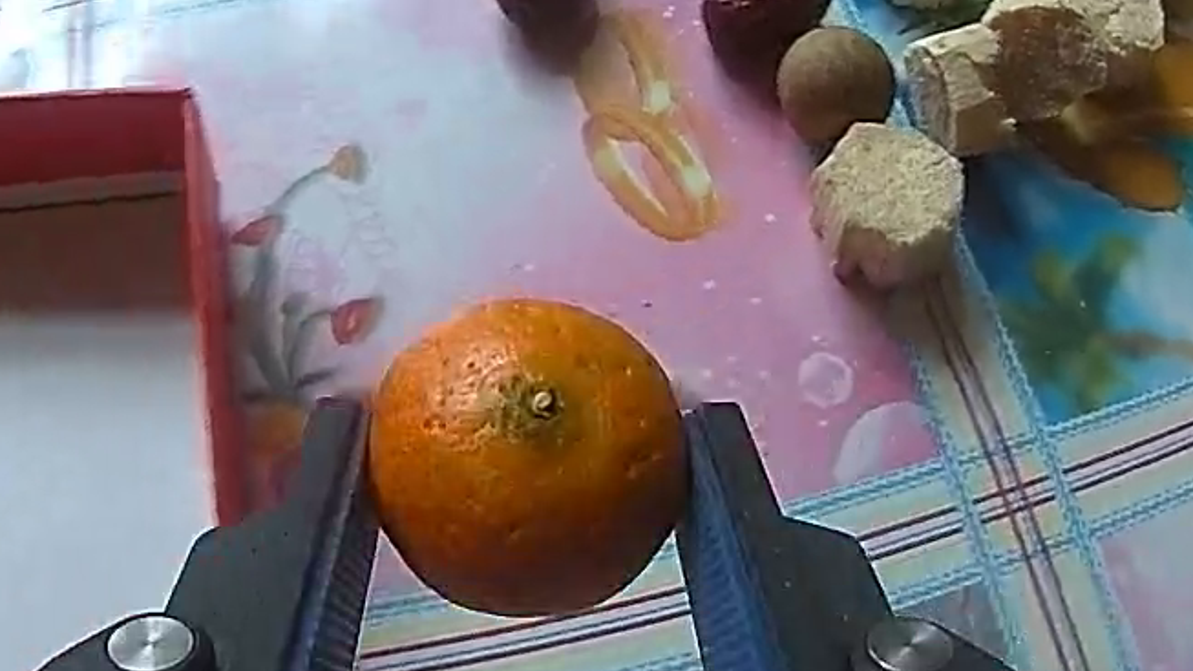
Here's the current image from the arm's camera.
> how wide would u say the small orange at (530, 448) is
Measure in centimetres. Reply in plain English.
For the small orange at (530, 448), the width is 3.2 cm.
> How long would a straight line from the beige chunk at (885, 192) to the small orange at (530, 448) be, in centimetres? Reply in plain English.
Measured in 3D, the distance from the beige chunk at (885, 192) to the small orange at (530, 448) is 10.4 cm.
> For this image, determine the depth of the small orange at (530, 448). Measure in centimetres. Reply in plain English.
The depth of the small orange at (530, 448) is 10.6 cm.
